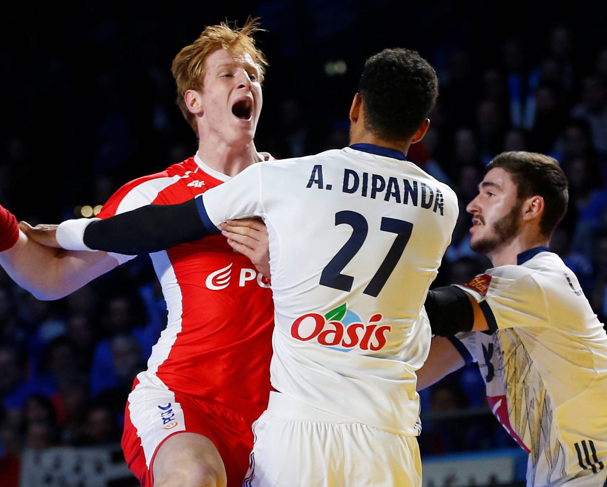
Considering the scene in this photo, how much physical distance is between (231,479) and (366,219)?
52.1 inches

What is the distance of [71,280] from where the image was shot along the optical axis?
6.21m

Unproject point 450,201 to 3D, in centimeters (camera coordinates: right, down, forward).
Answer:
(52, -15, 513)

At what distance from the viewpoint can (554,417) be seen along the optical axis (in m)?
6.61

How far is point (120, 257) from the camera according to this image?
6.16 meters

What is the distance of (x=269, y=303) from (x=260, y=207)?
1046 millimetres

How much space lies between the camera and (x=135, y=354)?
13125mm

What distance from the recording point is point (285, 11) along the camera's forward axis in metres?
18.0

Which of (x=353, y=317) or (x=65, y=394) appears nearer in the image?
(x=353, y=317)

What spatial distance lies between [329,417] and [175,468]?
1.75ft

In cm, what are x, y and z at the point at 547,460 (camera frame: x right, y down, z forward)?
(112, 100, 664)

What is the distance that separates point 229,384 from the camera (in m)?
5.68

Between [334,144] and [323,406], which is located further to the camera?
[334,144]

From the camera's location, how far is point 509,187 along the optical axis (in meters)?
7.07

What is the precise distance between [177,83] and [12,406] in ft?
22.9

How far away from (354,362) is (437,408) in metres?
6.51

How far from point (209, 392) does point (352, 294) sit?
112 centimetres

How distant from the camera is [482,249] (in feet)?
23.5

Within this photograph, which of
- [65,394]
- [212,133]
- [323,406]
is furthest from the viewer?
[65,394]

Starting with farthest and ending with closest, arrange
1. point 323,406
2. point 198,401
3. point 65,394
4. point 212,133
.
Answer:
point 65,394
point 212,133
point 198,401
point 323,406

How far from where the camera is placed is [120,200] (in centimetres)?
622

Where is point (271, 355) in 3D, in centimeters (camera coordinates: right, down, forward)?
(-13, 45, 583)

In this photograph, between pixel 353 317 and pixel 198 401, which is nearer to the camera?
pixel 353 317
